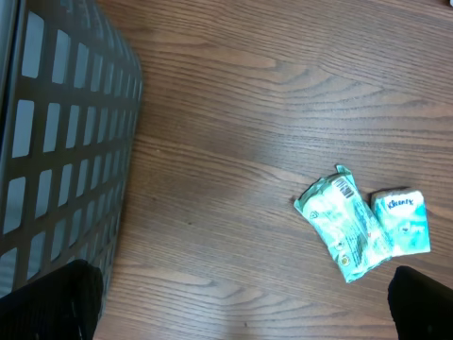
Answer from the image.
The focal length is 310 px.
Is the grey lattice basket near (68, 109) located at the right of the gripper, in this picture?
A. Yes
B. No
B.
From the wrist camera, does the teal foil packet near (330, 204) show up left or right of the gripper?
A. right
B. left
A.
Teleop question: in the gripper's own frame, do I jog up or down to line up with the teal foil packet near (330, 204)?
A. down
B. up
A.
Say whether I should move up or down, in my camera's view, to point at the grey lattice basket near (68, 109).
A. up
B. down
A.
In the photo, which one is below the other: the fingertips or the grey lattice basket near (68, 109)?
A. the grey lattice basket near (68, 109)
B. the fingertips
B.
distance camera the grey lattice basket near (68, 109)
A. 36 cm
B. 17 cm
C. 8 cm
B.
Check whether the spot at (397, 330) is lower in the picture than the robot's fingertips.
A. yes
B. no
A.
